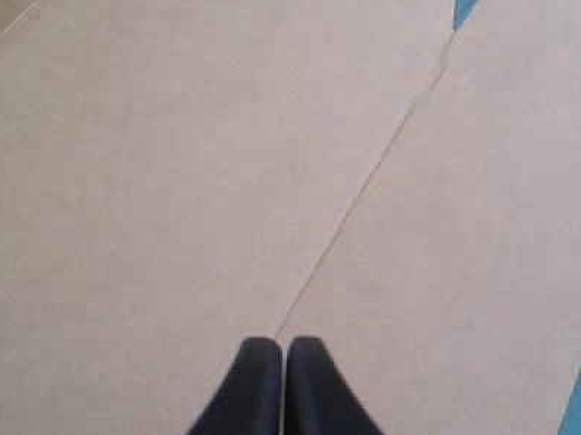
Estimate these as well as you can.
Q: Distance of the surface at column 203, row 134 from the lens? Don't use digits.
A: thirty-two centimetres
Q: Let me know the depth of the surface at column 486, row 68. Don't use digits.
A: thirty-four centimetres
Q: Work out how far the surface at column 122, row 113 is from the camera's viewpoint. Don't use digits.
A: thirty-two centimetres
Q: Check whether the surface at column 9, row 9 lies at a greater depth than the surface at column 221, row 268.
A: yep
